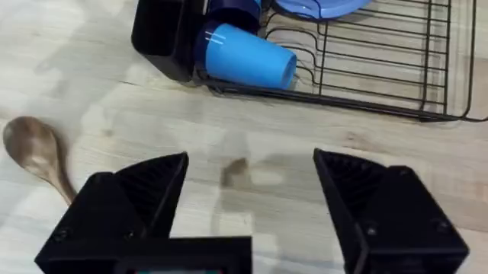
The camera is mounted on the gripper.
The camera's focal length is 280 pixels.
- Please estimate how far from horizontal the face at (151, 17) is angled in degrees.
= 84
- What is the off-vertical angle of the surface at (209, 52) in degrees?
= 62
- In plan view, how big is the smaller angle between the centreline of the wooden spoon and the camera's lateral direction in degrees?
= 43
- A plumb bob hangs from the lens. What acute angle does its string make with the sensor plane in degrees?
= 83
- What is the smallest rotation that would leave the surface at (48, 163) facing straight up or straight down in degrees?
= 6
